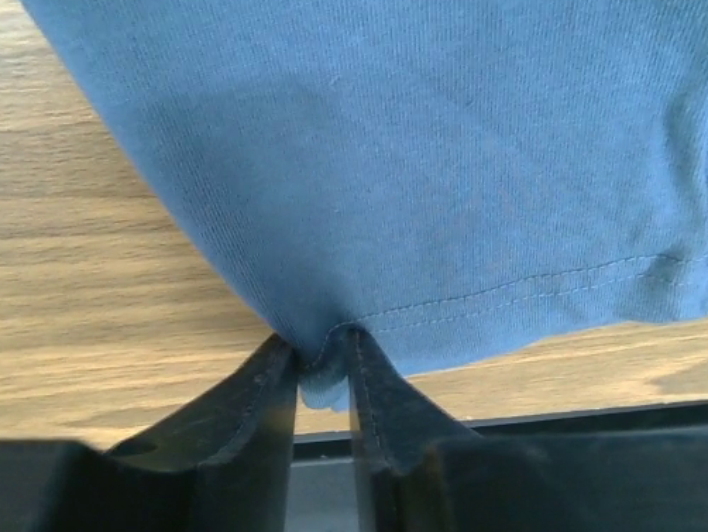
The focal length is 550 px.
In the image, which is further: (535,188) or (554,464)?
(535,188)

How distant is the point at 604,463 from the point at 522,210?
0.094 metres

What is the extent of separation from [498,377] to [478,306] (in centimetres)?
4.2

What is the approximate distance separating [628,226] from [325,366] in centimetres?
8.2

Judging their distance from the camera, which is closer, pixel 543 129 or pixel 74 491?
pixel 74 491

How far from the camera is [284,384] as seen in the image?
12.1 cm

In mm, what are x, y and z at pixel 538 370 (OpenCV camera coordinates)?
(57, 32, 171)

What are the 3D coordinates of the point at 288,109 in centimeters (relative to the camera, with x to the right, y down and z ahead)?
(-1.2, -2.8, 10.0)

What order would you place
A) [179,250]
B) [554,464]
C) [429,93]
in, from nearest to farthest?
[554,464]
[429,93]
[179,250]

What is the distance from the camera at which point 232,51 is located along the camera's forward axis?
0.092 m

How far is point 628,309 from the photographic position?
145 mm

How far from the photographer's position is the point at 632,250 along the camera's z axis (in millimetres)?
132

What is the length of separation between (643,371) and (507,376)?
0.047 m

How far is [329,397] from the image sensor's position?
0.155 meters

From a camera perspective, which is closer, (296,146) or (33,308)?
(296,146)

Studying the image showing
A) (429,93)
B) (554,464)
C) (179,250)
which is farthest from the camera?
(179,250)

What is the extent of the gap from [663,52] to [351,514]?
0.197 meters

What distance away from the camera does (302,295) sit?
5.24 inches

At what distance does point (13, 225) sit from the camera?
0.373 feet

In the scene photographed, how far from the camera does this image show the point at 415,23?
0.092 meters

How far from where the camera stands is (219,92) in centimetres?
9.7

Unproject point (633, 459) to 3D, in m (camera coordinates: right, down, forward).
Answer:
(0.017, 0.012, 0.033)

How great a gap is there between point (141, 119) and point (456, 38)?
0.057 metres
